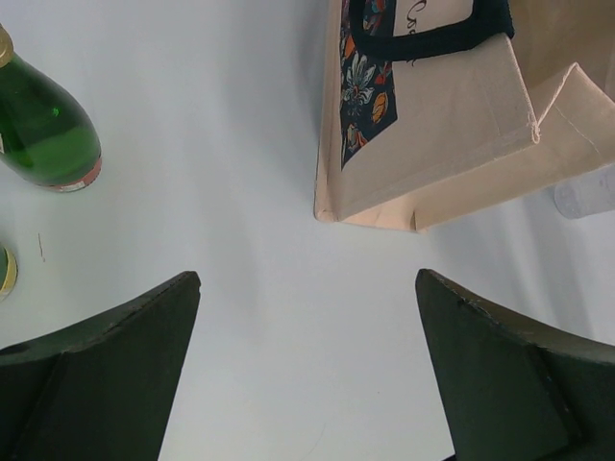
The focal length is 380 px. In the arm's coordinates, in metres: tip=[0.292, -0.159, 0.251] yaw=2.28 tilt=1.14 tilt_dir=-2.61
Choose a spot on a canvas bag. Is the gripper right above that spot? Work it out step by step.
Canvas bag: at (454, 134)
Going straight down, the gripper lands at: (223, 302)
Offset right in the image ≈ 0.120 m
Offset up in the image ≈ 0.103 m
Image right, in the arm's axes = (cos(yaw), sin(yaw)) = (cos(2.28), sin(2.28)) = (-0.651, 0.759)
Image up, in the arm's axes = (-sin(yaw), cos(yaw)) = (-0.759, -0.651)
Move = offset right * image right + offset up * image up = 0.120 * (-0.651, 0.759) + 0.103 * (-0.759, -0.651) = (-0.156, 0.024) m
Target = tip + move = (0.292, -0.159) + (-0.156, 0.024) = (0.136, -0.135) m
Length of the move = sqrt((-0.156)^2 + 0.024^2) = 0.158 m
Lined up (within 0.02 m)? 0.158 >= 0.02, so no
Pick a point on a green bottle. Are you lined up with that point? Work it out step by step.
Green bottle: at (50, 144)
Going straight down, the gripper lands at: (223, 302)
Offset right in the image ≈ -0.135 m
Offset up in the image ≈ 0.100 m
Image right, in the arm's axes = (cos(yaw), sin(yaw)) = (cos(2.28), sin(2.28)) = (-0.651, 0.759)
Image up, in the arm's axes = (-sin(yaw), cos(yaw)) = (-0.759, -0.651)
Move = offset right * image right + offset up * image up = -0.135 * (-0.651, 0.759) + 0.100 * (-0.759, -0.651) = (0.012, -0.168) m
Target = tip + move = (0.292, -0.159) + (0.012, -0.168) = (0.304, -0.327) m
Length of the move = sqrt(0.012^2 + (-0.168)^2) = 0.168 m
Lined up (within 0.02 m)? 0.168 >= 0.02, so no
